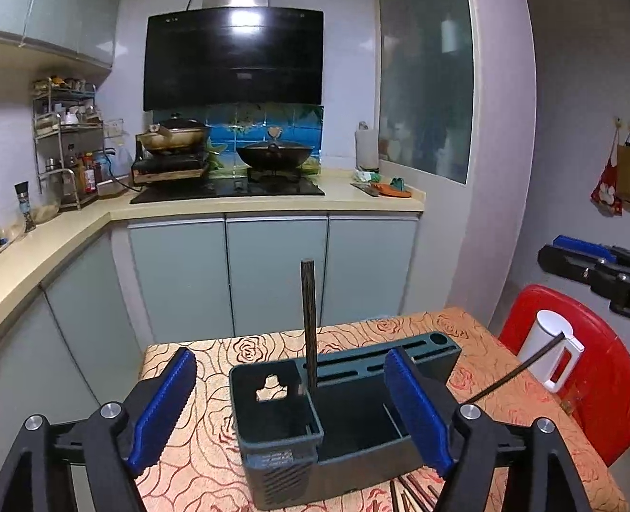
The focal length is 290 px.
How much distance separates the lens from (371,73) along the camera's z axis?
1.366 metres

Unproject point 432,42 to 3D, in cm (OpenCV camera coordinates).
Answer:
(48.3, -85.0, 87.5)

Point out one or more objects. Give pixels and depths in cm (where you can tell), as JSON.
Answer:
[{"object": "stove", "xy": [231, 188], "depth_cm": 111.8}, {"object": "kitchen counter", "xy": [2, 284]}, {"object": "dark green utensil holder", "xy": [336, 432], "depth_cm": 24.1}]

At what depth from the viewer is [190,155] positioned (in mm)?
1030

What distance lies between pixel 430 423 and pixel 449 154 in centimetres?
105.1

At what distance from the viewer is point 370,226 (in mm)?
1106

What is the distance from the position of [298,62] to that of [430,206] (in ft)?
2.896

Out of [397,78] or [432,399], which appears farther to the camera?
[397,78]

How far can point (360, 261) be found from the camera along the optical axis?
1161mm

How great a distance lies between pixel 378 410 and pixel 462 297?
895 millimetres

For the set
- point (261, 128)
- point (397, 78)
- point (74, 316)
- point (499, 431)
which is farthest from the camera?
point (261, 128)

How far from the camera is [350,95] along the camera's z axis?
4.584 ft

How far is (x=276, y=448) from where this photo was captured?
160mm

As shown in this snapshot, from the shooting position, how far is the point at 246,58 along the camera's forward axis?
1112mm

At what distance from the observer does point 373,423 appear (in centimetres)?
25.0

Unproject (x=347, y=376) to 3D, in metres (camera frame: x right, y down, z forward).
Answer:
(0.027, 0.093, 0.215)

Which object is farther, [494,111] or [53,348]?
[494,111]

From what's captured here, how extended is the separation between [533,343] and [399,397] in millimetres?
813
